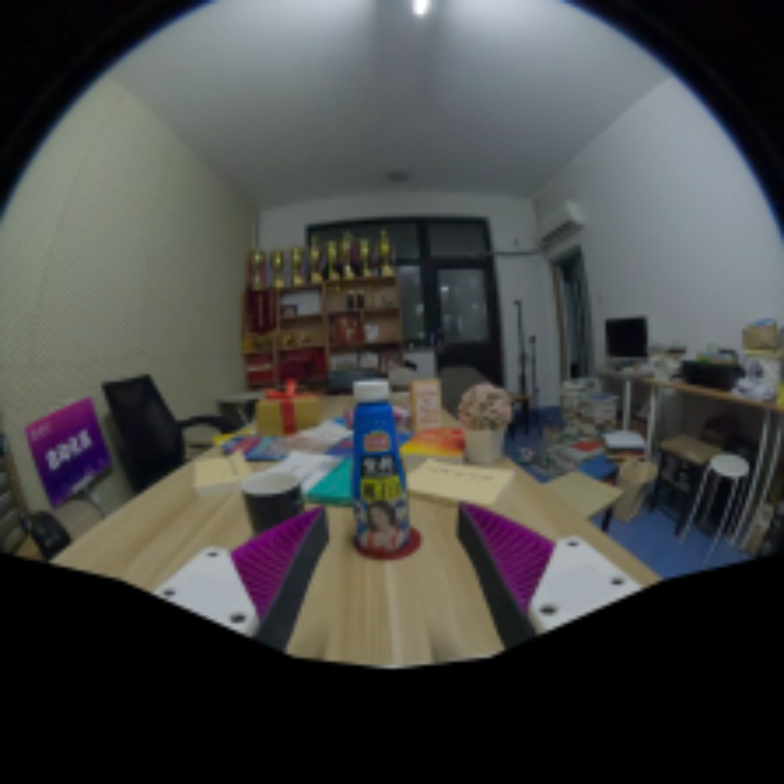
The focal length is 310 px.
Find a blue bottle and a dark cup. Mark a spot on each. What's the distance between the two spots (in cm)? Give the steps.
Blue bottle: pixel (379, 481), depth ≈ 32.8 cm
Dark cup: pixel (271, 495), depth ≈ 31.4 cm
Offset across the image ≈ 12.5 cm
Depth offset = 32.8 - 31.4 = 1.4 cm
Total distance = √(offset across the image² + depth offset²) = √(12.5² + 1.4²) = 12.6 cm
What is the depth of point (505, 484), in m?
0.488
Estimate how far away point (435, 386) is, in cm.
92.1
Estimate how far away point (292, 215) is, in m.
3.311
